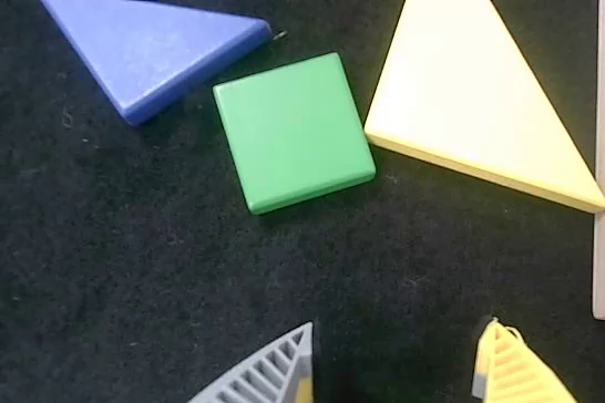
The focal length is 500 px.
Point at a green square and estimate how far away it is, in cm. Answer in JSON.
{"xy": [299, 148], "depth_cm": 13.1}
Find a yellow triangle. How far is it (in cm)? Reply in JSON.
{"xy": [461, 104], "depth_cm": 13.9}
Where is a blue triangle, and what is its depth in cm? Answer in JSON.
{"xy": [146, 50], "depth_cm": 13.6}
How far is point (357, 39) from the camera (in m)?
0.146
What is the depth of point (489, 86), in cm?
14.0
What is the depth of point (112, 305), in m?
0.135
